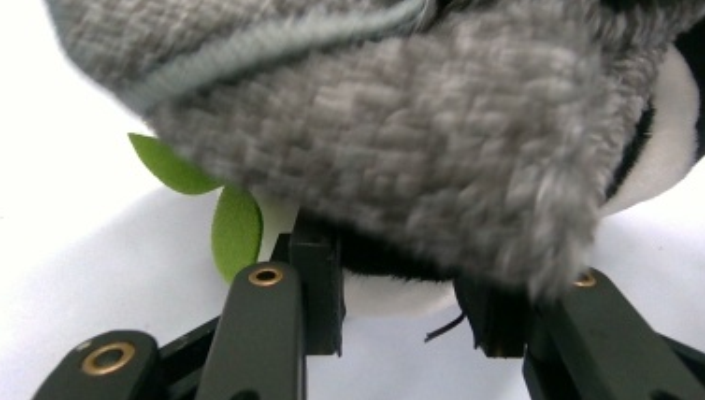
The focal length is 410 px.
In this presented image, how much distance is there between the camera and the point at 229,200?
0.135m

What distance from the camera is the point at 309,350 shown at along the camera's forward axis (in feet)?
0.268

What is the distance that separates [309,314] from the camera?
0.079 meters

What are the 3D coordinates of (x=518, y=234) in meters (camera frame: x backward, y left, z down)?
(-0.076, -0.031, 0.007)

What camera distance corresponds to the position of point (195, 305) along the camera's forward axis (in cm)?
15.6

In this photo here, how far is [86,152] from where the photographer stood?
186 millimetres

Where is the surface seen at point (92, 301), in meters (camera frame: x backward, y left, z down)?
(-0.148, 0.094, 0.037)

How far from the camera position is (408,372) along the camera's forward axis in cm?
16.0

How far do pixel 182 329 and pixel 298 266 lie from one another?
0.317ft

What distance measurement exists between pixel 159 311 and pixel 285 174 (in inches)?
3.90

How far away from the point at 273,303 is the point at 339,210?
2.7cm

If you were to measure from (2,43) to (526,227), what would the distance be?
272mm

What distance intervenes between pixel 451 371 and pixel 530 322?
0.102 metres

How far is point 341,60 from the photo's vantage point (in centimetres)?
8.4

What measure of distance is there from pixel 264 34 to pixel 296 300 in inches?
2.07

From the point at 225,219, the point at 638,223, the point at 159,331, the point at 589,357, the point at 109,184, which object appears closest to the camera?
the point at 589,357

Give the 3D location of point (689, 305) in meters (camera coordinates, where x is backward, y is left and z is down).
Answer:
(-0.222, -0.188, 0.059)

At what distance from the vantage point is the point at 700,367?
2.46 inches

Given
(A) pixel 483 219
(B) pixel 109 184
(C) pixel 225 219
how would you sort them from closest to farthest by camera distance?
(A) pixel 483 219 < (C) pixel 225 219 < (B) pixel 109 184

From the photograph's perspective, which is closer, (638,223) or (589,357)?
(589,357)

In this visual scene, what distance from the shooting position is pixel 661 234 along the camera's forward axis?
254 millimetres

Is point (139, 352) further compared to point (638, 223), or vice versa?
point (638, 223)

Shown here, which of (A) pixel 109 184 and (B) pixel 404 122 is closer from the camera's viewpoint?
(B) pixel 404 122
